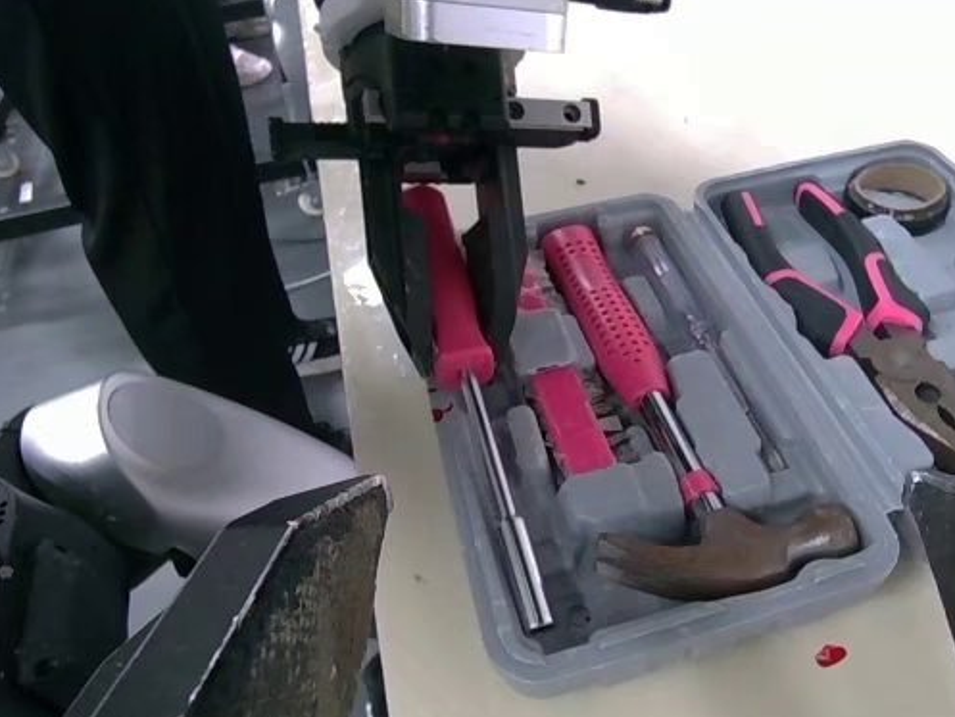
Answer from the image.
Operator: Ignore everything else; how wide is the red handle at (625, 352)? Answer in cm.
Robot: Somewhere near 2.1 cm.
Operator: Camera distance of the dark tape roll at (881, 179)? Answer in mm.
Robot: I'd estimate 327 mm.
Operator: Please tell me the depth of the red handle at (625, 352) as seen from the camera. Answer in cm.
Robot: Looks like 26.0 cm.
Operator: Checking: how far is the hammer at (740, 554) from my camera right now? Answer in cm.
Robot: I'd say 20.6 cm.
